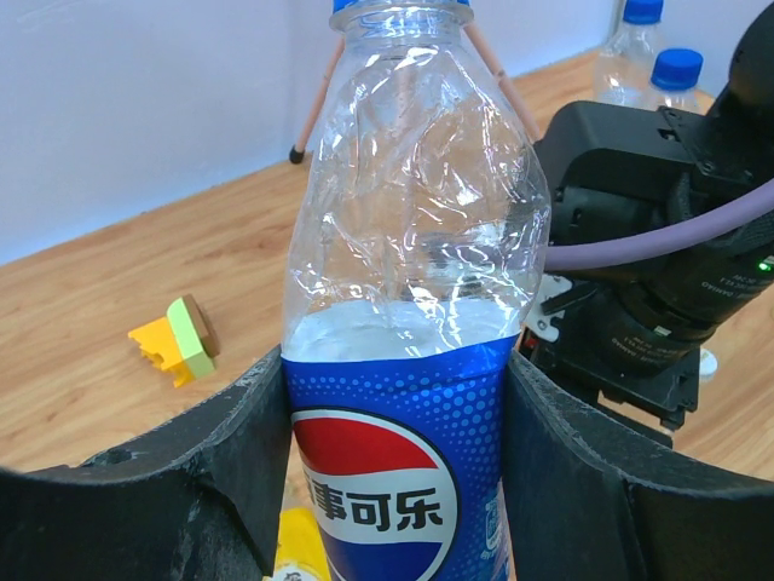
Sharing only one half of the picture, left or right, which half would mostly show the yellow-green block located at (196,357)? Return JSON.
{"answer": "left"}
Would sliding the loose-looking blue cap located at (681,61) rightward in the image start closing the horizontal gap to the yellow-green block located at (196,357)? Return JSON.
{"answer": "no"}
If the image is split into two equal columns numbered 0 and 1 from the left, which holds the loose-looking blue cap located at (681,61), column 0 or column 1? Return JSON.
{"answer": "column 1"}
